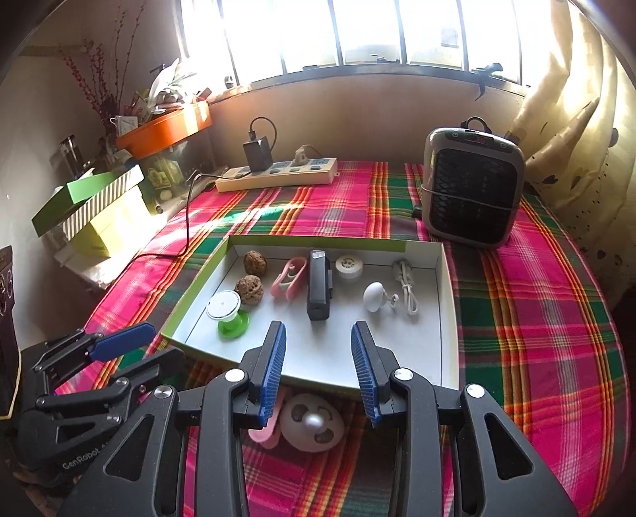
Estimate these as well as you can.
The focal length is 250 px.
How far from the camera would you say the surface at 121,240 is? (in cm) 40.1 centimetres.
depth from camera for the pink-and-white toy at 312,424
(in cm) 13.1 centimetres.
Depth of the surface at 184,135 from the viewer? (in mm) 459 millimetres.
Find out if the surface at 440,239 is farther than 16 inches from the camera No.
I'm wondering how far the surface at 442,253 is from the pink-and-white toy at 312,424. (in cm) 18.1 centimetres.
